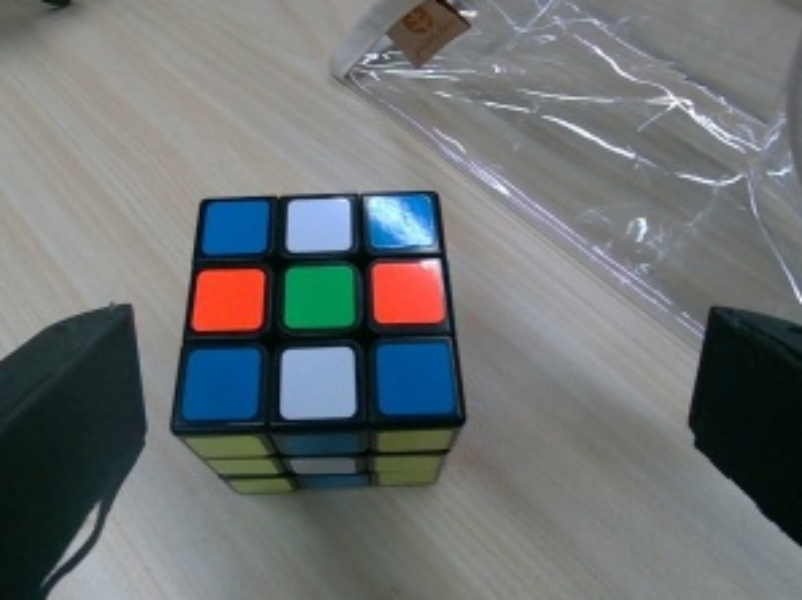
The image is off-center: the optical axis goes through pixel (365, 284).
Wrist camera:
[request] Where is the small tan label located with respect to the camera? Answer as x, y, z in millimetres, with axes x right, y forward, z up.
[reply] (23, 211, 94)
